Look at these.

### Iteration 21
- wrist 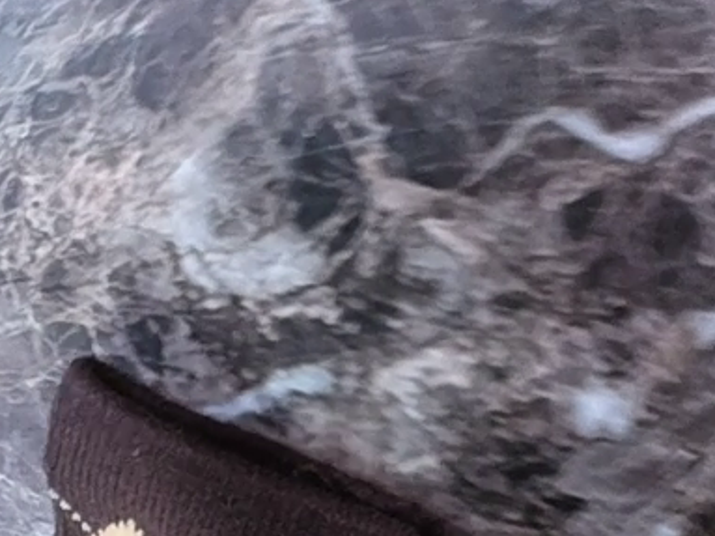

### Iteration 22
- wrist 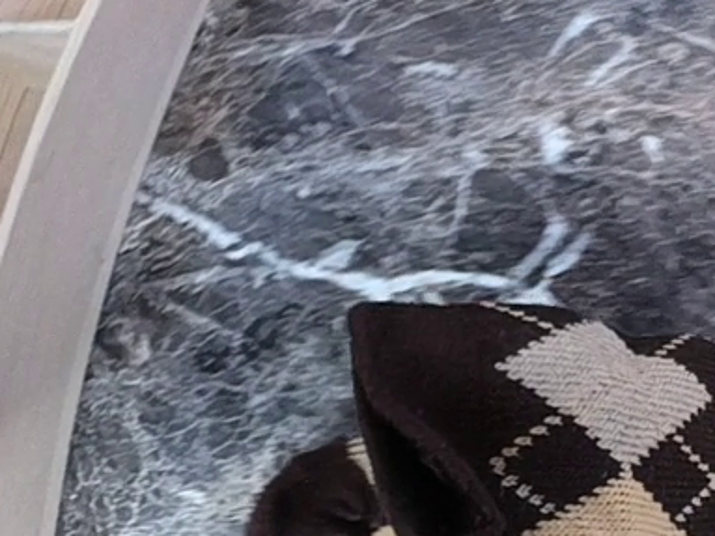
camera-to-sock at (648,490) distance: 107 millimetres.
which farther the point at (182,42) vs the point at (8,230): The point at (182,42).
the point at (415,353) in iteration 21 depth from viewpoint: 89 millimetres.
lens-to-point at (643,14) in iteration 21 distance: 75 millimetres.
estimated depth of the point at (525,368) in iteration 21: 83 millimetres.
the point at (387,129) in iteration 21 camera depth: 89 millimetres.
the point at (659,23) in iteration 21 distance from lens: 74 millimetres.
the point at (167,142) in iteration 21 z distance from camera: 103 millimetres.
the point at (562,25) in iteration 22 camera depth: 195 millimetres.
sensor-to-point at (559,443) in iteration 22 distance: 109 millimetres.
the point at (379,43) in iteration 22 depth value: 209 millimetres.
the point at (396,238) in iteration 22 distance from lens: 194 millimetres.
